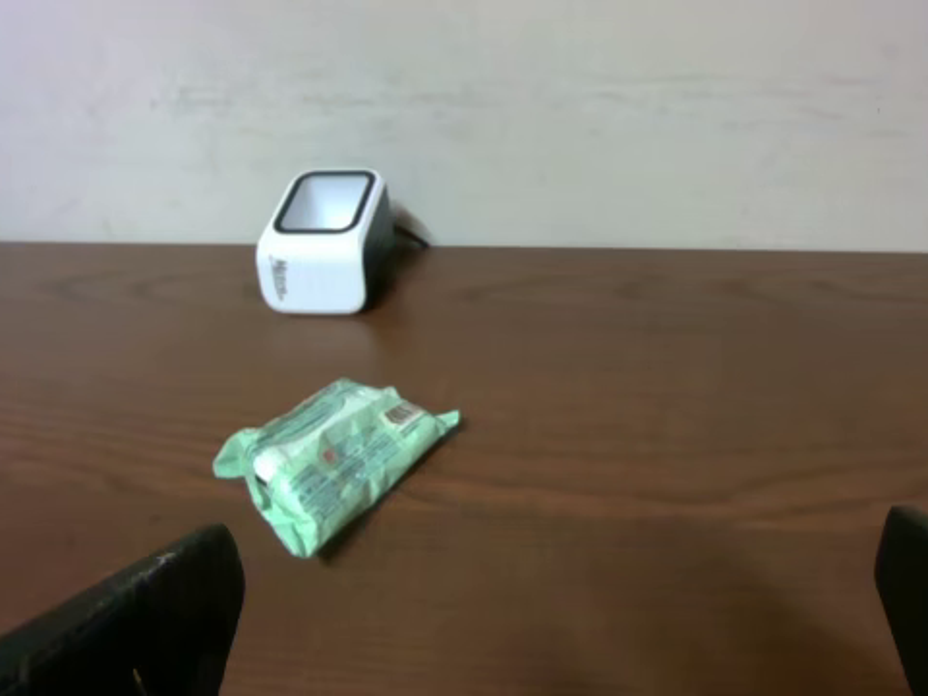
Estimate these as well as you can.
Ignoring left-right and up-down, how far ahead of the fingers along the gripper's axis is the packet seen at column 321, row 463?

Approx. 18.1 cm.

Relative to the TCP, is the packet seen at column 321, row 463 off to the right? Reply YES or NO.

NO.

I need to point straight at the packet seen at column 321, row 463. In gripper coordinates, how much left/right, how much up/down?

11.0 cm to the left; 10.8 cm down.

